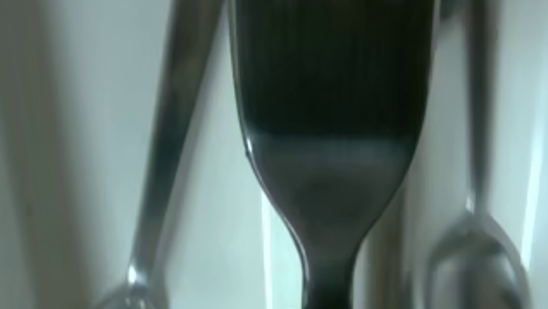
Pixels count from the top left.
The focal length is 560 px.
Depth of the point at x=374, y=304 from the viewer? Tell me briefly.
20.9 centimeters or so.
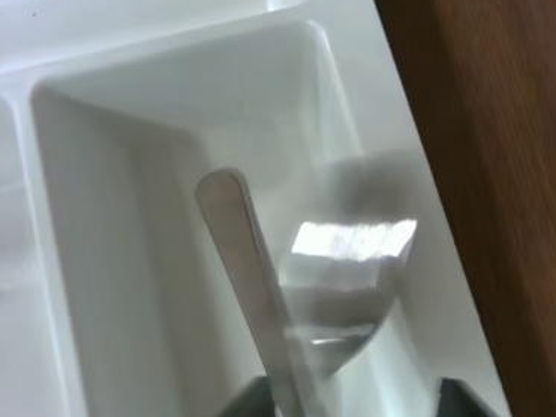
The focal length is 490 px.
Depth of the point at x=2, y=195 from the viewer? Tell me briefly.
21.1 centimeters or so.
